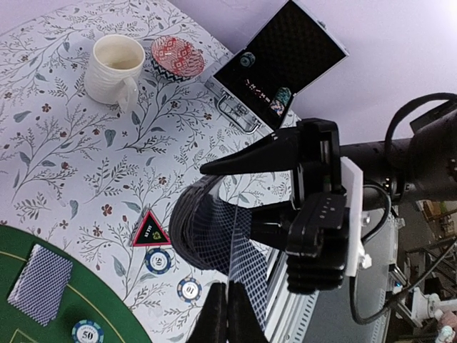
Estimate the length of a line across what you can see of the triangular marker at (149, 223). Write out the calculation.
Physical size ≈ 5.4 cm
Edge pixels: (149, 210), (151, 246)
Size in pixels = √((151 - 149)² + (246 - 210)²) = 36 px
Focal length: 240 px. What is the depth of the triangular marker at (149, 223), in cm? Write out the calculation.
Distance from the camera = focal length × physical size / size in pixels = 240 × 5.4 / 36 = 36.0 cm
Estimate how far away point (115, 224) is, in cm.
32.0
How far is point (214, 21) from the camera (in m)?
0.655
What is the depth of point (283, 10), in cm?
50.0
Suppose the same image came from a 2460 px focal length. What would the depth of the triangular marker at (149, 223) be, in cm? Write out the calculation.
Distance from the camera = focal length × physical size / size in pixels = 2460 × 5.4 / 36 = 369.0 cm
